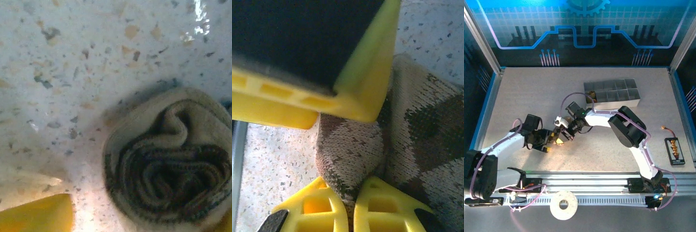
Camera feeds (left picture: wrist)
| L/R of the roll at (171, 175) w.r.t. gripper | right |
